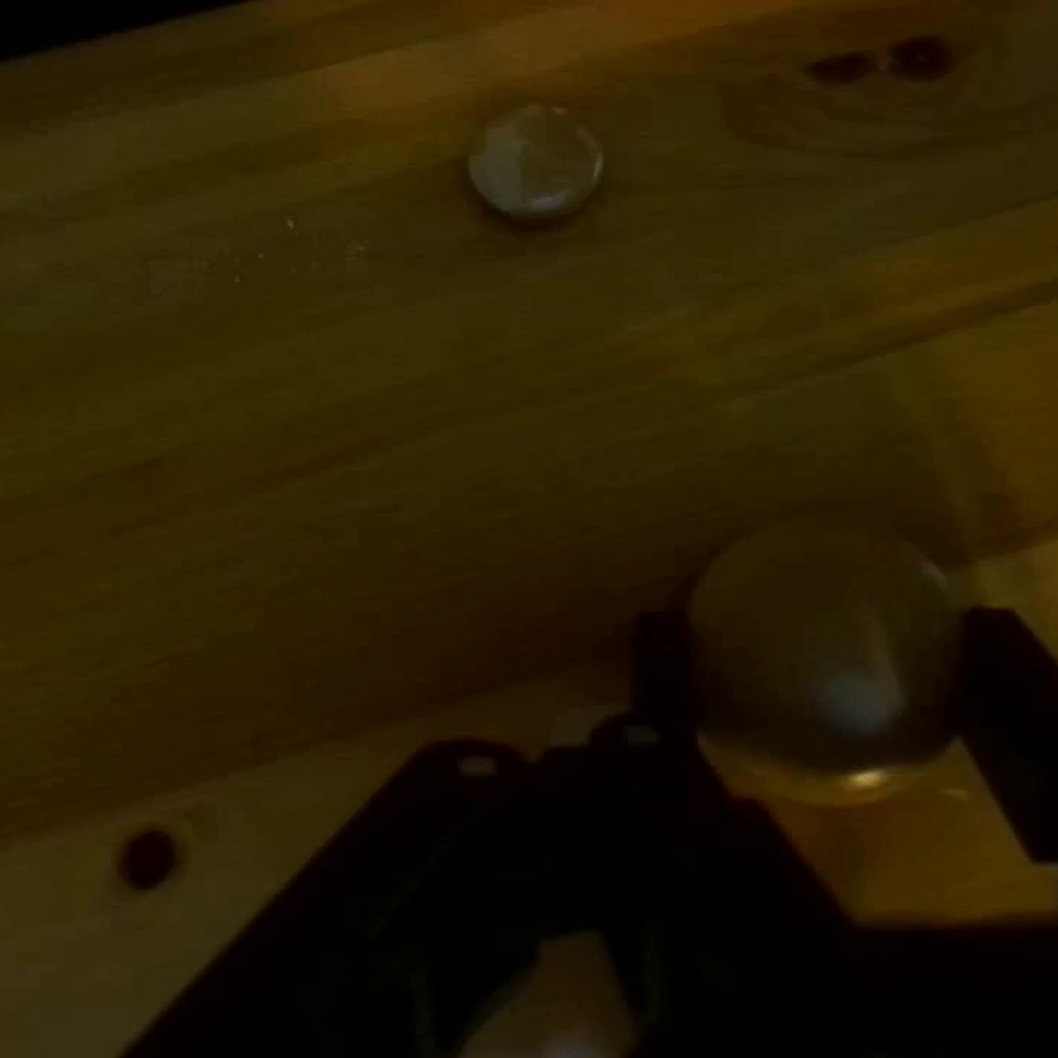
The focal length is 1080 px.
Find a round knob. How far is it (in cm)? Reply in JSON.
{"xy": [826, 654], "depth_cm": 16.0}
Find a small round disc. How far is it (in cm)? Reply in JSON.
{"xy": [537, 160], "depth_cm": 35.6}
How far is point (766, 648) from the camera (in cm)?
16.2
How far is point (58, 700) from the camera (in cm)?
17.3
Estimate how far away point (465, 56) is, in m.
0.39
